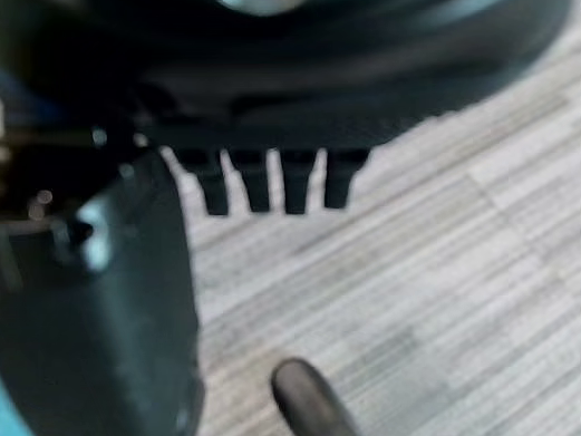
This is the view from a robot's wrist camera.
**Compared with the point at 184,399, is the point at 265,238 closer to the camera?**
No

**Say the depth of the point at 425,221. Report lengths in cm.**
51.8

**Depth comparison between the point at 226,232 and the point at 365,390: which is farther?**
point at 226,232

